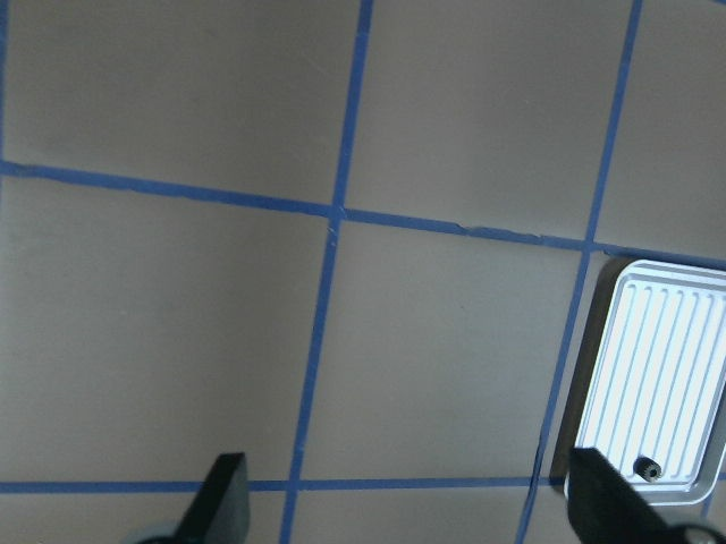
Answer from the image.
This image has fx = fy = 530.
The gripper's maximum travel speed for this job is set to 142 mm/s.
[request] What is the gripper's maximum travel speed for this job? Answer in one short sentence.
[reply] The maximum travel speed is 142 mm/s.
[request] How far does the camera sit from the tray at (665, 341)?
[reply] roughly 20.9 in
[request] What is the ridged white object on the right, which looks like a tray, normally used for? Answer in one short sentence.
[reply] A tray like that is normally used for holding or carrying things.
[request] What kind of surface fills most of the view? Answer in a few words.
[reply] Grey tiles with blue lines
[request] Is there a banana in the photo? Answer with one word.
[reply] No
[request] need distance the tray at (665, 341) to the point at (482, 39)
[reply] roughly 13.7 in
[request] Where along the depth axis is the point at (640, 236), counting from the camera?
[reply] roughly 19.7 in
